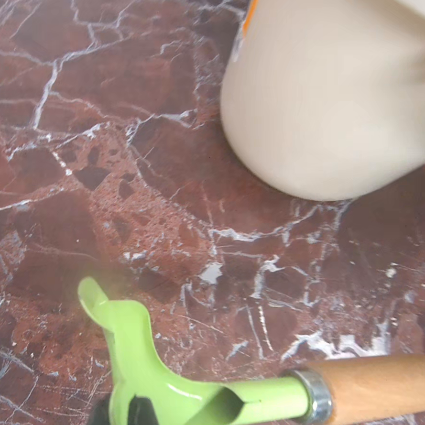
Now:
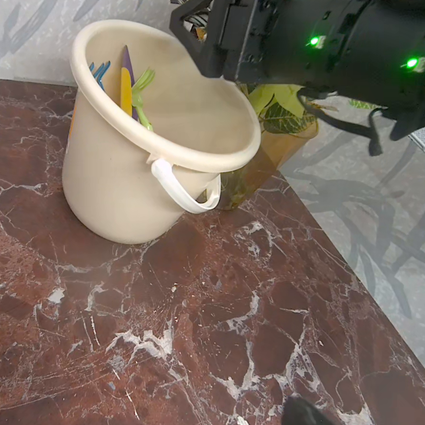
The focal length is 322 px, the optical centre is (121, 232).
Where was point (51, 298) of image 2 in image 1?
[204, 276]
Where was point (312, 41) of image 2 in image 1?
out of view
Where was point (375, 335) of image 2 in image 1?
out of view
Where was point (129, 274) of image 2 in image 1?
[317, 246]
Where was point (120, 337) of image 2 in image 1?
[302, 341]
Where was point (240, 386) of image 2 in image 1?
out of view
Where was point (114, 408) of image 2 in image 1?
out of view
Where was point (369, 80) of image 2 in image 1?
moved
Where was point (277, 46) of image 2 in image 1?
out of view
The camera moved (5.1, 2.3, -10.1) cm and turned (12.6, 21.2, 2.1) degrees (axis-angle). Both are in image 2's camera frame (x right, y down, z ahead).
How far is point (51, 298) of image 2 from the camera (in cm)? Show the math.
Match in image 1: (204, 276)
Lens distortion: small, but non-square pixels can throw off triangulation
Depth by eye ~ 35.8 cm
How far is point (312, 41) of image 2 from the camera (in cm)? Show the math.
Match in image 1: out of view, so can't triangulate
Depth by eye ~ 21.8 cm
